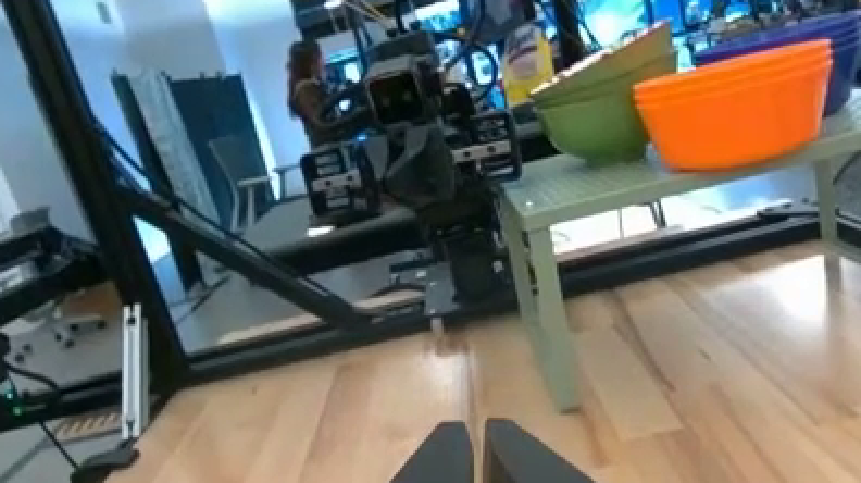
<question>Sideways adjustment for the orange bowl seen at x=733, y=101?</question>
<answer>right 18.7 cm</answer>
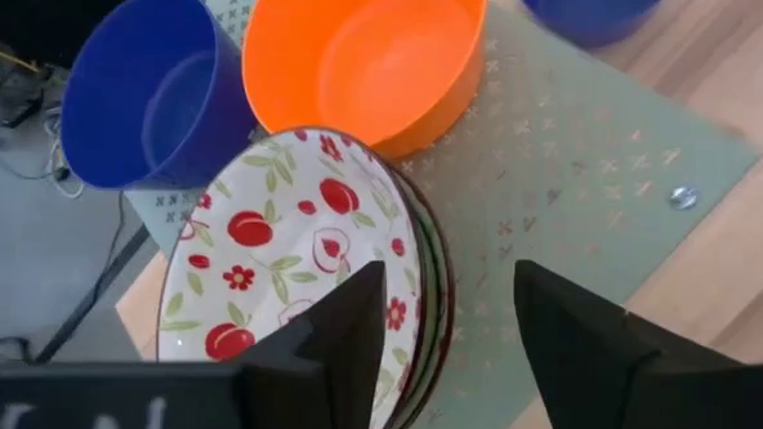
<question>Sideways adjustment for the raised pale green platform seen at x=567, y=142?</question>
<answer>right 5.8 cm</answer>
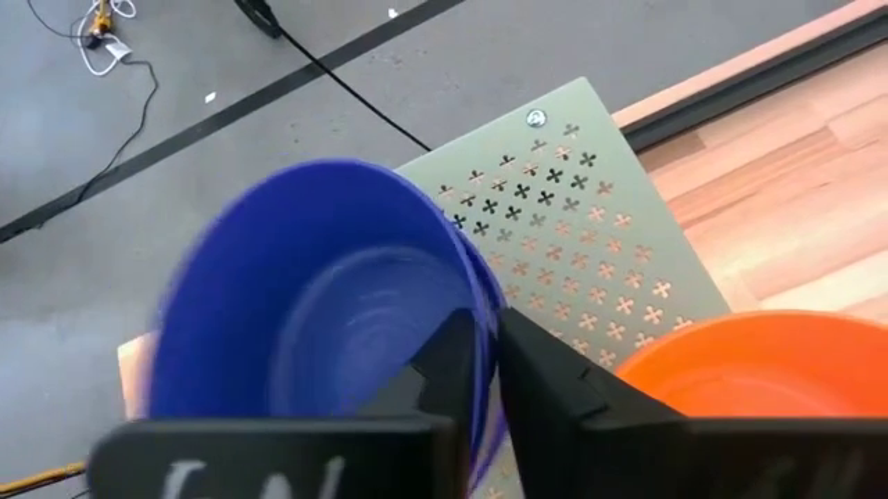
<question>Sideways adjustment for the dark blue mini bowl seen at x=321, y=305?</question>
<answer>left 5.7 cm</answer>
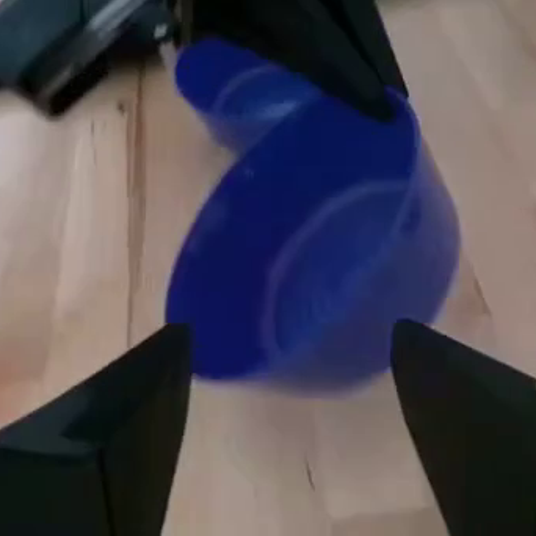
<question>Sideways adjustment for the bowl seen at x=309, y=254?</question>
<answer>right 1.4 cm</answer>
